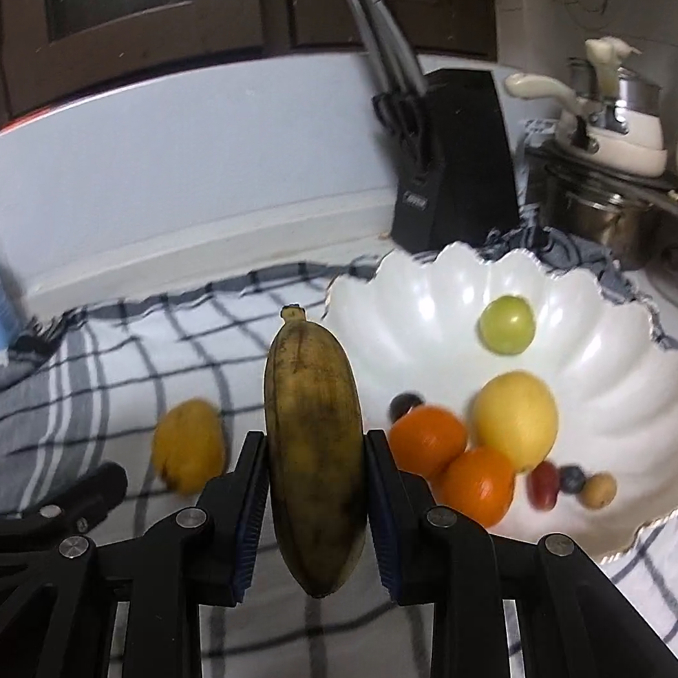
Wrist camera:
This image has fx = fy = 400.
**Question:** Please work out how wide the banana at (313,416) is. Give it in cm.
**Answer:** 2.5 cm

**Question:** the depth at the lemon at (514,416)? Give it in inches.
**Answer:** 7.9 in

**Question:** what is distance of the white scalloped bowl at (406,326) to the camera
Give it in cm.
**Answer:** 32.6 cm

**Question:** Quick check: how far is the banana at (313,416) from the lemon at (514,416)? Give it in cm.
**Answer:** 14.9 cm

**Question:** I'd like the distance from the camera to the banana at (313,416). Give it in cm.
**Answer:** 10.5 cm

